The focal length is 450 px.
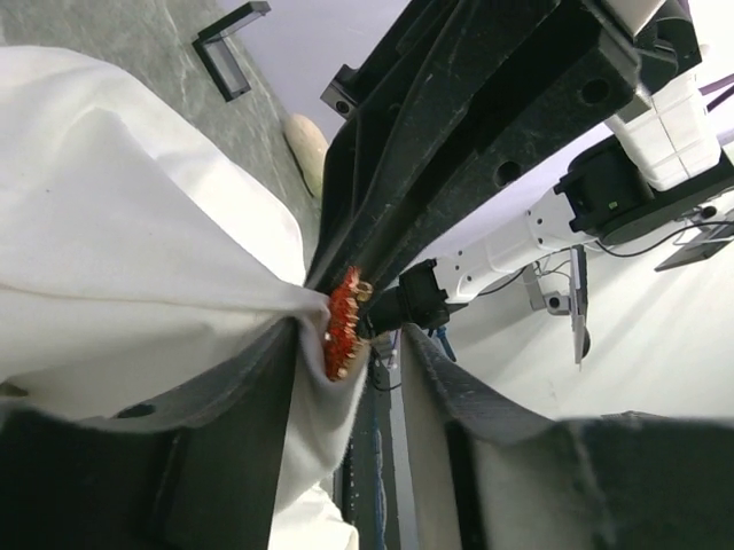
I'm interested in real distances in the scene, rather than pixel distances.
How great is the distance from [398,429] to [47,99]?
0.56 m

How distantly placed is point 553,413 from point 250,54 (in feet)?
5.19

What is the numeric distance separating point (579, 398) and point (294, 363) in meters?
1.71

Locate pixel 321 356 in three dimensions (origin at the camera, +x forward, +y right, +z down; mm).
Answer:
(143, -14, 25)

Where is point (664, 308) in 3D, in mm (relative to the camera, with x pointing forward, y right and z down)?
(1290, 868, 90)

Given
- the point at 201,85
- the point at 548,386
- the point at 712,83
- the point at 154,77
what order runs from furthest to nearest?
the point at 548,386 → the point at 712,83 → the point at 201,85 → the point at 154,77

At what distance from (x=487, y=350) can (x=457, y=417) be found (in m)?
1.40

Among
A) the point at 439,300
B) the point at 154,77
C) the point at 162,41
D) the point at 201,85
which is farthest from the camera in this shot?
the point at 439,300

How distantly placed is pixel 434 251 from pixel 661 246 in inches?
23.70

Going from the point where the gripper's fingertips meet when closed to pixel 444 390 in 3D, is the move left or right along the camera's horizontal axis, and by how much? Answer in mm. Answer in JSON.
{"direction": "right", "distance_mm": 22}

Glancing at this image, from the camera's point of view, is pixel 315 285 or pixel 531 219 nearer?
pixel 315 285

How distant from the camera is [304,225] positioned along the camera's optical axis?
60.4cm

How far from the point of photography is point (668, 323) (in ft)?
4.36

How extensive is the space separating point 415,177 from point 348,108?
6.3 centimetres

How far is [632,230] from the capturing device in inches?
17.50

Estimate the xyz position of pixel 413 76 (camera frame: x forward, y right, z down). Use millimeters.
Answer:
(152, 16, -69)

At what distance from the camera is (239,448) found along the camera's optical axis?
87 mm

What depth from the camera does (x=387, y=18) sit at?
655 mm

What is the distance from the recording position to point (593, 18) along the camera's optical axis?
4.84 inches

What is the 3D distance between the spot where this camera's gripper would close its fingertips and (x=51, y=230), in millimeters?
180

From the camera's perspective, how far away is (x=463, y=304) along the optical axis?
60.5 centimetres

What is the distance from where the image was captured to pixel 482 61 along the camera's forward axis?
127mm

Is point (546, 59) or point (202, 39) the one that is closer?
point (546, 59)

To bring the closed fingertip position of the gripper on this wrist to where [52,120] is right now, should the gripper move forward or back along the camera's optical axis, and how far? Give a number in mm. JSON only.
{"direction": "forward", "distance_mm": 122}

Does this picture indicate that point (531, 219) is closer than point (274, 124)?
Yes

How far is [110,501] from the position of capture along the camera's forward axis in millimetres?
50

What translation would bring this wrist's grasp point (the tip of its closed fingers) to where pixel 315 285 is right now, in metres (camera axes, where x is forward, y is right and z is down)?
(0.001, -0.011, -0.015)
